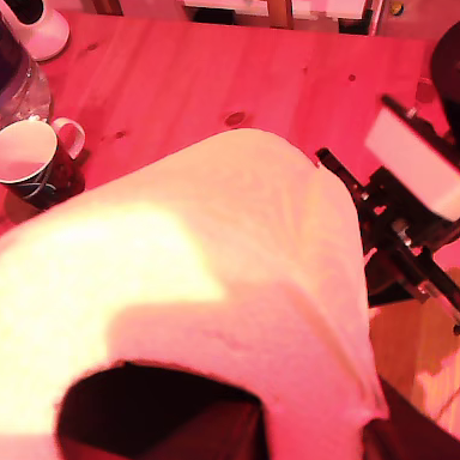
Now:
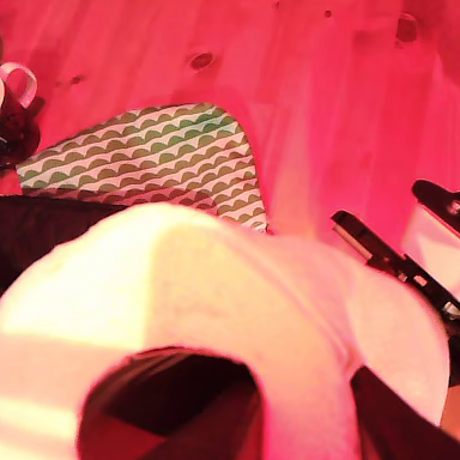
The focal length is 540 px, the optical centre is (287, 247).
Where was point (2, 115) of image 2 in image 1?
[54, 164]
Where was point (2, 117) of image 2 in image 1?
[53, 167]
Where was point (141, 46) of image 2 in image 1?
[180, 105]
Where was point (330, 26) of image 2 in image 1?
[353, 89]
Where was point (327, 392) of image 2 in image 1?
moved
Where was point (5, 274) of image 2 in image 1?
hidden
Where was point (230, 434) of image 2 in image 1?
on the gripper
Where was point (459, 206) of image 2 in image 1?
moved
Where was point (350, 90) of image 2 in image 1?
hidden
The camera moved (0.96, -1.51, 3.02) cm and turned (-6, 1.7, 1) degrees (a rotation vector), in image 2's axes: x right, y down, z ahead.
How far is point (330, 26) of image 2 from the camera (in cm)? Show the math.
In image 1: (353, 89)
Lens distortion: small
With the camera's turn undone = (353, 89) rotated by (6, -1.7, -1) degrees = (336, 25)
Shift in x = 336 - 330 = 6 px, too small to triangulate
Estimated depth ≈ 61.8 cm
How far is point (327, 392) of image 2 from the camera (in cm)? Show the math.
In image 1: it moved, so can't triangulate
Estimated depth ≈ 9.4 cm
